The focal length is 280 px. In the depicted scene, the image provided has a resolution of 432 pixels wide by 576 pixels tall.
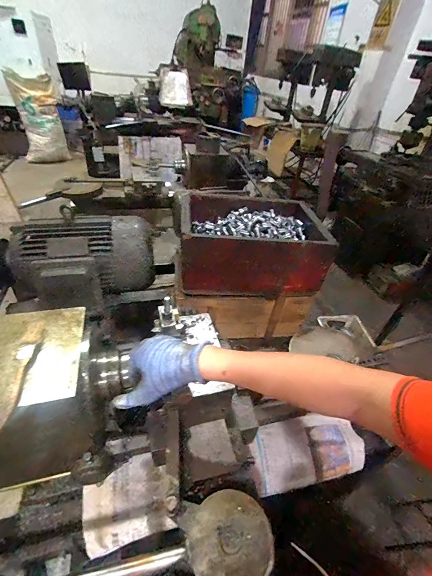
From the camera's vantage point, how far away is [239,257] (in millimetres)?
675

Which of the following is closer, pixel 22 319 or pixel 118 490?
pixel 22 319

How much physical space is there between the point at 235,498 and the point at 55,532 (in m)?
0.35

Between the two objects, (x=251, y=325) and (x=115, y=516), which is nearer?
(x=115, y=516)

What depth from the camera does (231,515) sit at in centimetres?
35.9

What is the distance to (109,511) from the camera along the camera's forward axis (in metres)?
0.48

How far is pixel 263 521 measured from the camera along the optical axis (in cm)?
35.4

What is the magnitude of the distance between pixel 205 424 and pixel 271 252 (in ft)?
1.27

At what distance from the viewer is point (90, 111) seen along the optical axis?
2.38 meters

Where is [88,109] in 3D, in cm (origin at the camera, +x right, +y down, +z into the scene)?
(-105.6, -148.0, 235.2)

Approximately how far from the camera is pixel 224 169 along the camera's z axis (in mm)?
1305

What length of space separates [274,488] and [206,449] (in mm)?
200

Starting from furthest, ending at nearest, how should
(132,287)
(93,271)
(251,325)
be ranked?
1. (251,325)
2. (132,287)
3. (93,271)

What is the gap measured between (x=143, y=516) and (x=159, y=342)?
33.7 centimetres

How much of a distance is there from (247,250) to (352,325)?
43.8 cm

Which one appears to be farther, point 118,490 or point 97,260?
point 97,260

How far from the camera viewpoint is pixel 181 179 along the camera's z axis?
52.19 inches

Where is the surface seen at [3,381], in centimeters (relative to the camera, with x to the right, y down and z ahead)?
(-25.5, 11.3, 34.1)

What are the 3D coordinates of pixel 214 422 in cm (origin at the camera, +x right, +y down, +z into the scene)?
(-0.3, 21.7, 45.7)

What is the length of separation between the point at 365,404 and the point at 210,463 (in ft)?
0.76

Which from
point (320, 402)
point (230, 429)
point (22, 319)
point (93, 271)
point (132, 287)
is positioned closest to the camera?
point (320, 402)

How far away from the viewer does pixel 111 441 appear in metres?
0.46

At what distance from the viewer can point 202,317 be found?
1.906 ft
